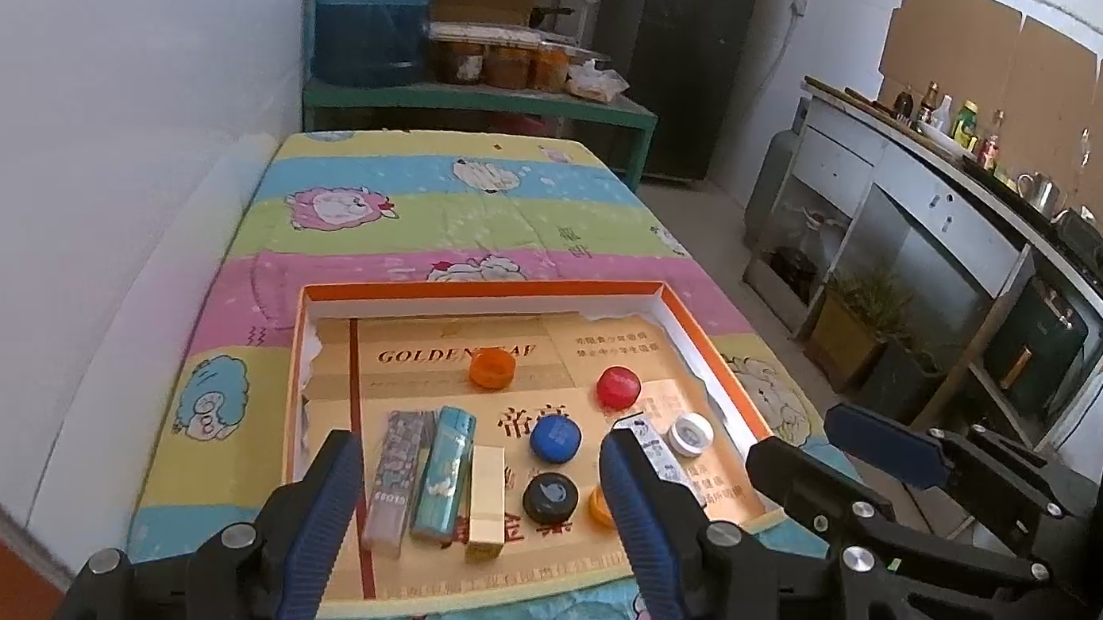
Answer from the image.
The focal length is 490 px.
- I'm about to grab the blue cap @ (553, 436). How wide is it? Measure in cm.
- 3.0 centimeters
- Please tell me whether the blue cap @ (553, 436) or the shallow orange-rimmed box @ (372, 350) is farther from the camera.
- The shallow orange-rimmed box
- The blue cap @ (553, 436) from the shallow orange-rimmed box @ (372, 350), distance? Measure in cm.
- 14.0 centimeters
